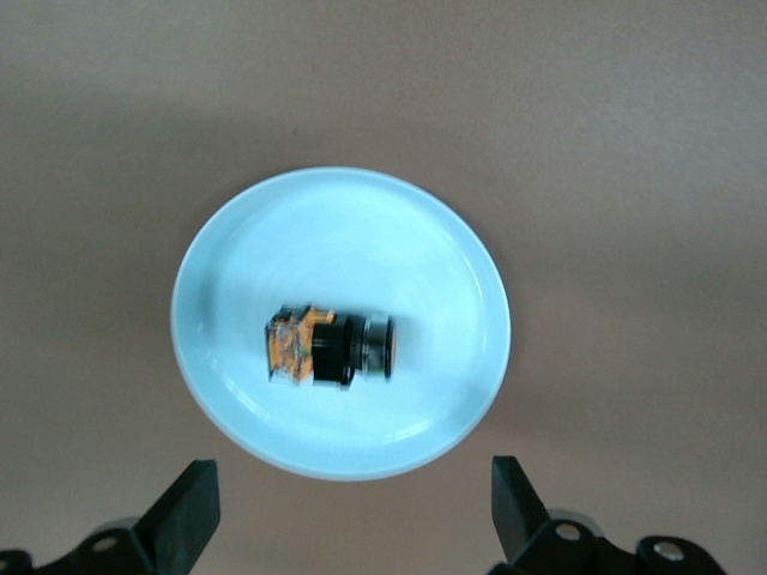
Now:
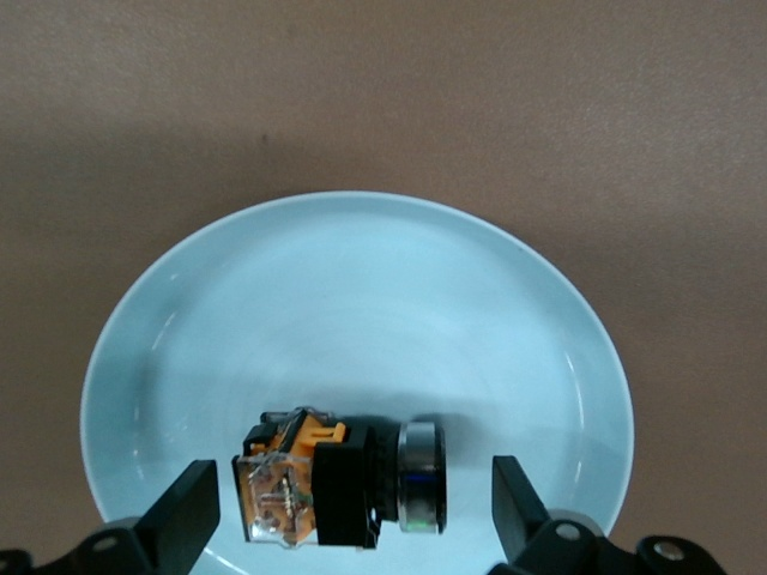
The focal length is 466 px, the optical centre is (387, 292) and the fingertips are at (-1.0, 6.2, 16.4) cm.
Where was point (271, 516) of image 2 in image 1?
[286, 361]
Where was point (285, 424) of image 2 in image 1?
[297, 311]
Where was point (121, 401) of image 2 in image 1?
[195, 295]
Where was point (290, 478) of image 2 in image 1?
[299, 340]
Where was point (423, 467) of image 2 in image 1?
[379, 338]
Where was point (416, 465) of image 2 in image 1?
[374, 338]
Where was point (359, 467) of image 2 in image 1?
[340, 337]
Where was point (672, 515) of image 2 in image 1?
[543, 391]
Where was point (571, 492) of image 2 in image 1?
[473, 369]
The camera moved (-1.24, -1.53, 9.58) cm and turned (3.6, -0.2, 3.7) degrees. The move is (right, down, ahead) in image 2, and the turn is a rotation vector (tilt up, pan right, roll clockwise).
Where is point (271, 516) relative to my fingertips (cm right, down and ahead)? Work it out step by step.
In image 1: (286, 361)
Lens distortion: small
With the camera's turn undone = (286, 361) rotated by (-3.6, 0.2, -3.7) degrees = (292, 398)
Shift in y = 398 − 516 = -118 px
Pixels from centre = 398 − 292 = 106 px
Depth = (focal length × move down − pixels from centre × move ahead) / shift = (466 × (-1.53) − 106 × 9.58) / (-118) = (-712.98 − 1015.48) / (-118) = -1728.46 / (-118) = 14.6 cm
Right of the camera = (x − centre x) × depth / focal length = (271 − 387) × 14.6 / 466 = -3.6 cm
Down from the camera = (y − centre y) × depth / focal length = (516 − 292) × 14.6 / 466 = 7.0 cm
From the fingertips = (right, down, depth) − fingertips = (-3.6, 7.0, 14.6) − (-1.0, 6.2, 16.4) = (-2.6, 0.8, -1.8) cm
If I closed now, would that point be between the fingertips? maybe
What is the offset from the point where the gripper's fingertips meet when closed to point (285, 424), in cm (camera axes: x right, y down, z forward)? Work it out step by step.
In image 1: (297, 311)
Lens distortion: small
With the camera's turn undone = (297, 311) rotated by (-3.6, 0.2, -3.7) degrees = (301, 346)
Shift in y = 346 − 424 = -78 px
Pixels from centre = 346 − 292 = 54 px
Depth = (focal length × move down − pixels from centre × move ahead) / shift = (466 × (-1.53) − 54 × 9.58) / (-78) = (-712.98 − 517.32) / (-78) = -1230.3 / (-78) = 15.8 cm
Right of the camera = (x − centre x) × depth / focal length = (285 − 387) × 15.8 / 466 = -3.5 cm
Down from the camera = (y − centre y) × depth / focal length = (424 − 292) × 15.8 / 466 = 4.5 cm
From the fingertips = (right, down, depth) − fingertips = (-3.5, 4.5, 15.8) − (-1.0, 6.2, 16.4) = (-2.5, -1.7, -0.6) cm
If I closed now, would that point be between the fingertips? no
